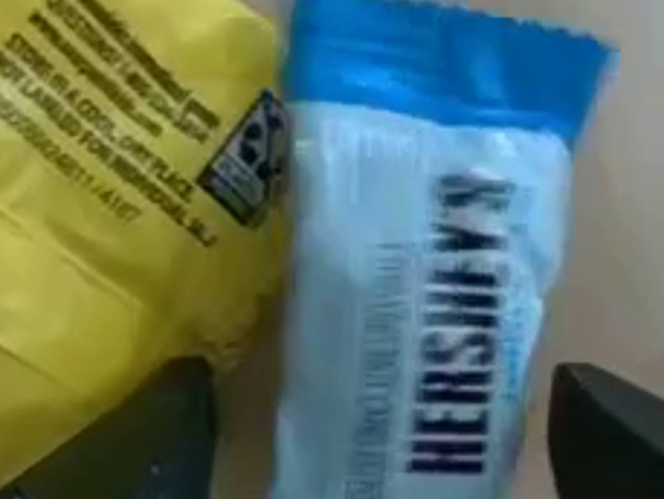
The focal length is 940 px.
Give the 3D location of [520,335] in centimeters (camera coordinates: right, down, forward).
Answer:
(1.8, 0.8, 9.0)

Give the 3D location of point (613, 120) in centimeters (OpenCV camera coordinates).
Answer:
(3.1, -1.4, 10.6)

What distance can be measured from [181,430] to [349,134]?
31 millimetres

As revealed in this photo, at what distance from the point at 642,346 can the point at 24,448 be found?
0.068 metres

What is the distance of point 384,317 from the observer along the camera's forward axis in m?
0.087

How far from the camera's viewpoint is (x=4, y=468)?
0.280 feet

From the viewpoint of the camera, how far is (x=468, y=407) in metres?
0.090

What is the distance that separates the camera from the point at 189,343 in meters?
0.093

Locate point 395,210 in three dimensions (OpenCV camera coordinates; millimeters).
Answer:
(6, -4, 86)

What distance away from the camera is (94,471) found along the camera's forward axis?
0.075m

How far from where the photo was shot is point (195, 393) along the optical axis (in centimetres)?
9.3

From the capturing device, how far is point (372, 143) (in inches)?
3.35

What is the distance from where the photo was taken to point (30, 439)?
8.5cm

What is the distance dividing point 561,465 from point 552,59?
0.046 m

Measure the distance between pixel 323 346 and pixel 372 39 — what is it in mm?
28

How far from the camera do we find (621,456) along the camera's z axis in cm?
9.1

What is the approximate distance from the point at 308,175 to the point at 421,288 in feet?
0.048

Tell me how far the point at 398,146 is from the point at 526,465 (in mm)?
44
